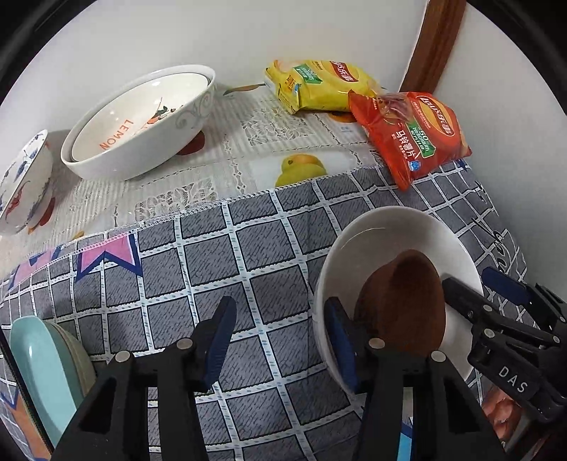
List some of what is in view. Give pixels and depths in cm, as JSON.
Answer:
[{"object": "white bowl", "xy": [386, 227], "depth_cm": 12.5}, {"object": "checked bench cloth", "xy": [248, 255], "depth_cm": 16.0}]

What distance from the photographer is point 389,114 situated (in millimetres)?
174

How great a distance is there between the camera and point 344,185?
0.622 ft

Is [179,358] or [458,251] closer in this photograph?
[179,358]

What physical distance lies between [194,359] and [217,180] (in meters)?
0.15

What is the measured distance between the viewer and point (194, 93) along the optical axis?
0.668ft

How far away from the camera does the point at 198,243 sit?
0.16 meters

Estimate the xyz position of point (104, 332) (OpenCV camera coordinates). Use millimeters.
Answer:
(-142, 70, 124)

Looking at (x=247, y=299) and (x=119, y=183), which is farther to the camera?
(x=119, y=183)

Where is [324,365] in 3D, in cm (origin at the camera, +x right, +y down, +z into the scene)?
(3.0, 8.1, 13.2)

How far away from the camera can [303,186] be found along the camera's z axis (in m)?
0.19

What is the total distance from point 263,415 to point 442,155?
0.30 metres

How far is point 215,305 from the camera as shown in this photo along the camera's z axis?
0.14 meters

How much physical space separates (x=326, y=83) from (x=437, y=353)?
0.942 ft

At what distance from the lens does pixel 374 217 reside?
0.388ft

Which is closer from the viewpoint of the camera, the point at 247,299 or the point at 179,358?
the point at 179,358

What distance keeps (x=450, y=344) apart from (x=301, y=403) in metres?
0.11

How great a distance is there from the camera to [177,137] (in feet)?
0.53
